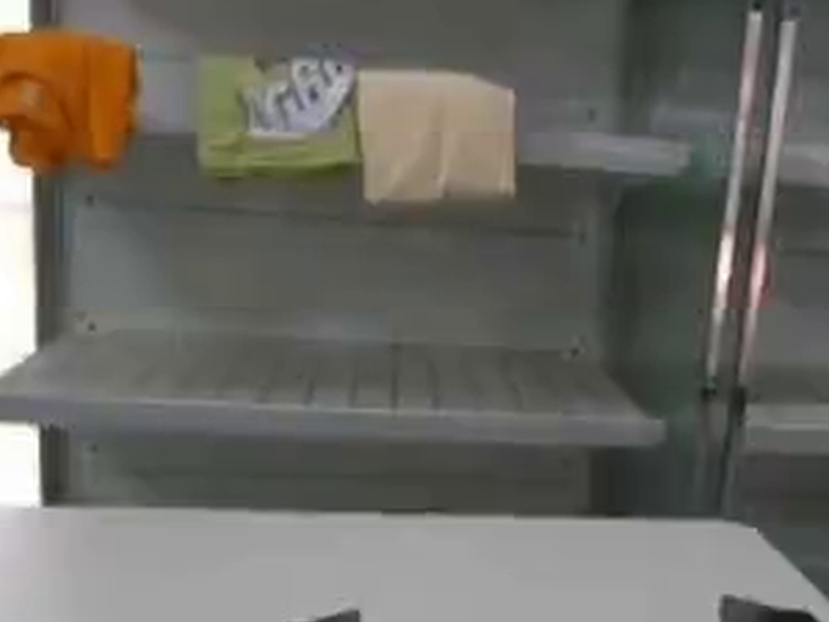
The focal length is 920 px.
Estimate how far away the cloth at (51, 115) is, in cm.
101.5
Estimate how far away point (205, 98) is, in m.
1.07
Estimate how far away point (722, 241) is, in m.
1.10
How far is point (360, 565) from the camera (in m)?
0.59
